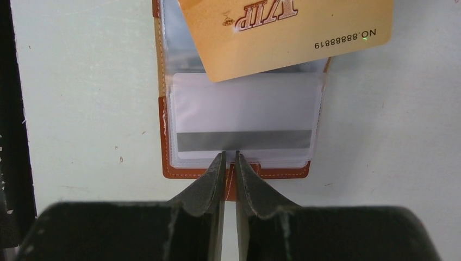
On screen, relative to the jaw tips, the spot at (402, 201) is lower.
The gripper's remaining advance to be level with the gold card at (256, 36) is 1.8 cm.
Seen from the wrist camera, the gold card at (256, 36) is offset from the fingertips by 1.3 cm right.
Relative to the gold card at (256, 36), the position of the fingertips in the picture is lower.
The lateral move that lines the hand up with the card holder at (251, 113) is 1.3 cm right.
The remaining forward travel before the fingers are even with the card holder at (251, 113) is 1.5 cm.
